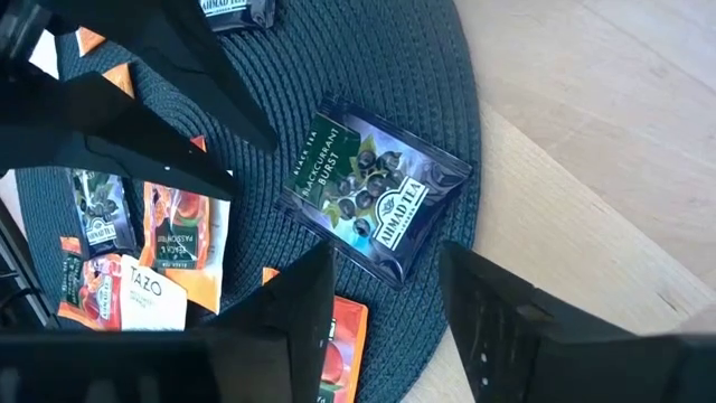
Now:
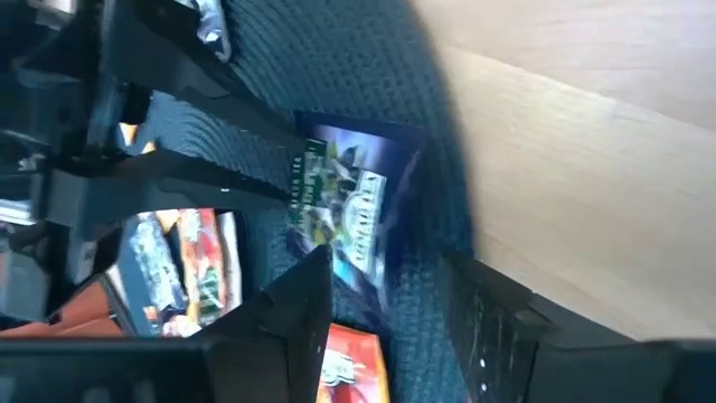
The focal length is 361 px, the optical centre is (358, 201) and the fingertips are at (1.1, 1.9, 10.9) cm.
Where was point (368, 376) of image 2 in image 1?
[348, 335]
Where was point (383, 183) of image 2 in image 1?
[424, 192]
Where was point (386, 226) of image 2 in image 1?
[418, 222]
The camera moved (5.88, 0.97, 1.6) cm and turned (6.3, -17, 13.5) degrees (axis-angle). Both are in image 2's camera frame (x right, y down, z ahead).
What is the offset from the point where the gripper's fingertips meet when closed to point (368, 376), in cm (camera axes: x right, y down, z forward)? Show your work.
In image 1: (348, 335)
Lens distortion: small
Corrected for the turn = (348, 335) rotated by (-6.3, 17, -13.5) degrees = (500, 376)
Shift in x = 500 - 368 = 132 px
Pixels from centre = 500 - 358 = 142 px
Depth = (focal length × move right - pixels from centre × move ahead) / shift = (361 × 5.88 - 142 × 1.6) / 132 = (2122.68 - 227.2) / 132 = 1895.48 / 132 = 14.4 cm
Right of the camera = (x - centre x) × depth / focal length = (368 - 358) × 14.4 / 361 = 0.4 cm
Down from the camera = (y - centre y) × depth / focal length = (376 - 201) × 14.4 / 361 = 7.0 cm
Offset = (right, down, depth) - fingertips = (0.4, 7.0, 14.4) - (1.1, 1.9, 10.9) = (-0.7, 5.1, 3.5) cm
If I closed now, would that point be between the fingertips? no
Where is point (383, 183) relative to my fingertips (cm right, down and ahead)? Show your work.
In image 1: (424, 192)
Lens distortion: small
Corrected for the turn = (424, 192) rotated by (-6.3, 17, -13.5) degrees = (544, 202)
Shift in x = 544 - 383 = 161 px
Pixels from centre = 544 - 358 = 186 px
Depth = (focal length × move right - pixels from centre × move ahead) / shift = (361 × 5.88 - 186 × 1.6) / 161 = (2122.68 - 297.6) / 161 = 1825.08 / 161 = 11.3 cm
Right of the camera = (x - centre x) × depth / focal length = (383 - 358) × 11.3 / 361 = 0.8 cm
Down from the camera = (y - centre y) × depth / focal length = (183 - 201) × 11.3 / 361 = -0.6 cm
Offset = (right, down, depth) - fingertips = (0.8, -0.6, 11.3) - (1.1, 1.9, 10.9) = (-0.3, -2.5, 0.4) cm
If I closed now, would that point be between the fingertips? no
